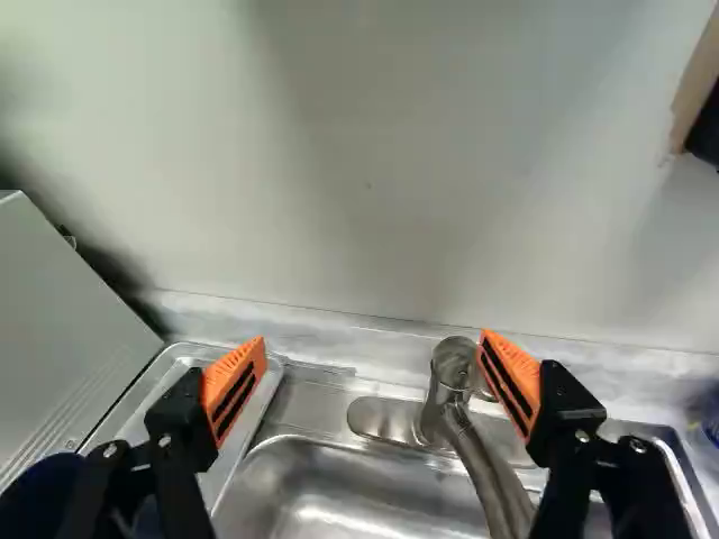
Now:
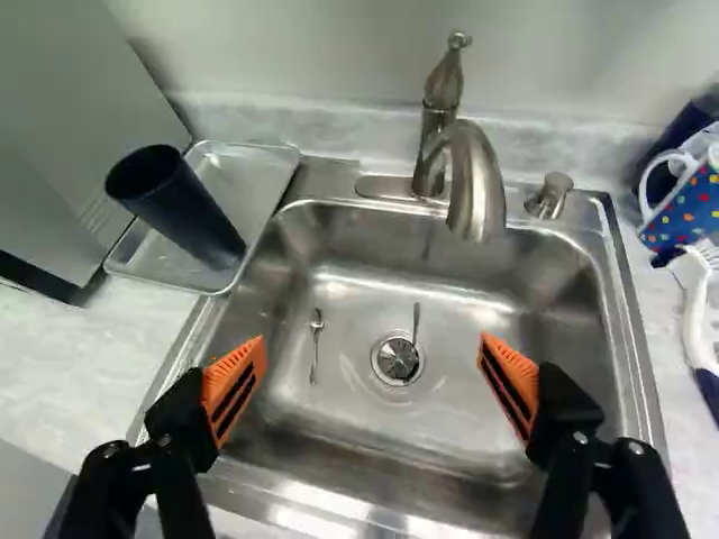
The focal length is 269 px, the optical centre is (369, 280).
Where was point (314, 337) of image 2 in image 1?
out of view
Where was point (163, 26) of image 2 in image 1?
[145, 245]
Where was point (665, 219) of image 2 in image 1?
out of view
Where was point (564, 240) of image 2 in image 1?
hidden
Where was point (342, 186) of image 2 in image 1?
[331, 414]
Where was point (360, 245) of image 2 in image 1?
[354, 480]
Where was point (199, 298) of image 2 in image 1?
out of view
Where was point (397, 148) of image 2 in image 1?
[399, 362]
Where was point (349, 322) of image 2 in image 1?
out of view
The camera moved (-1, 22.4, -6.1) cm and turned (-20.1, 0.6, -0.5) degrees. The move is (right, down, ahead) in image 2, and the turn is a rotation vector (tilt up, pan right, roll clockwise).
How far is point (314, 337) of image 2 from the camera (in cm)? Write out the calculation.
Match in image 1: out of view, so can't triangulate
Estimated depth ≈ 58.8 cm
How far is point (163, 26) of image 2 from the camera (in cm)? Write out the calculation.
Match in image 1: (145, 245)
Lens distortion: too large to triangulate
Estimated depth ≈ 42.4 cm
